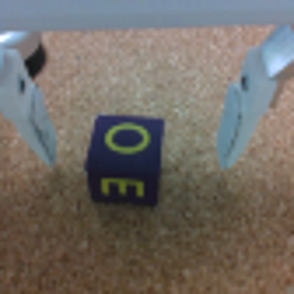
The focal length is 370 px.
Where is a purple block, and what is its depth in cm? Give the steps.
Position in the image: (124, 162)
Edges: (120, 199), (127, 116)
Apparent span = √((127 − 120)² + (199 − 116)²) = 83 px
Actual span ≈ 4.3 cm
Distance = focal length × actual span / apparent span = 370 × 4.3 / 83 = 19.2 cm
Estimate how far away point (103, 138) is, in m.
0.183
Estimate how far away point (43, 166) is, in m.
0.215
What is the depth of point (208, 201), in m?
0.202
